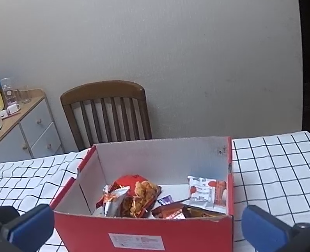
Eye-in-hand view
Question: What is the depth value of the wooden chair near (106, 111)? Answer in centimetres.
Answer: The depth is 140.0 centimetres.

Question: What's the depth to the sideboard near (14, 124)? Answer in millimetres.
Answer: The sideboard near (14, 124) sits about 1086 millimetres away.

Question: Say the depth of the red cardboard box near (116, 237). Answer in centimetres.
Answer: The camera is 39.9 centimetres from the red cardboard box near (116, 237).

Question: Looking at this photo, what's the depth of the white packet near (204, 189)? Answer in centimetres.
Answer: The camera is 45.6 centimetres from the white packet near (204, 189).

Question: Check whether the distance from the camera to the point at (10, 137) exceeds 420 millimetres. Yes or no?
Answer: yes

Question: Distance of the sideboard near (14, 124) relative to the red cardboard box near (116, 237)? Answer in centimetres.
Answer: Around 87.7 centimetres.

